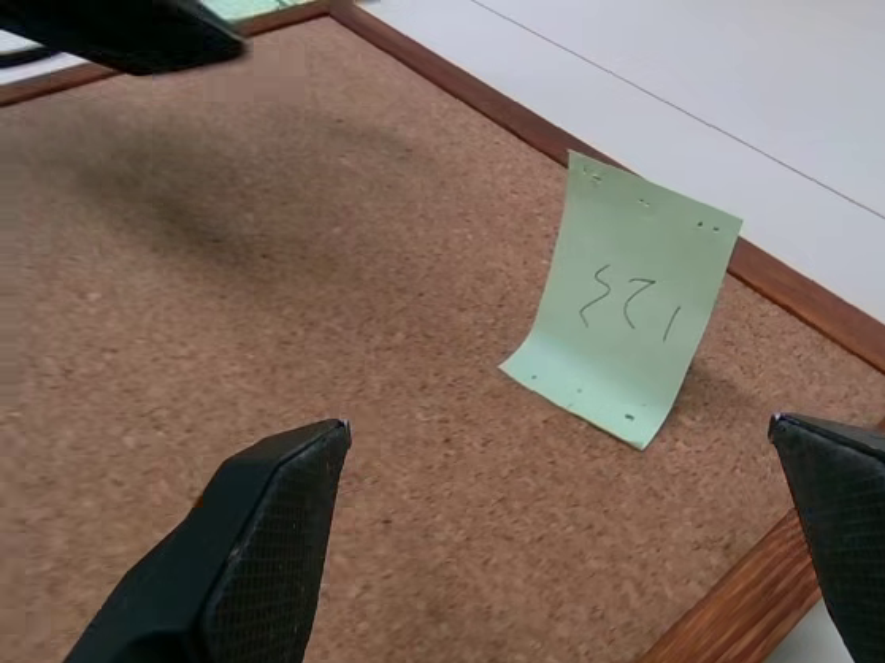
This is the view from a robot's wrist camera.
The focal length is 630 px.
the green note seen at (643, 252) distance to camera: 0.168 m
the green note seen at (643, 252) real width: 0.049 m
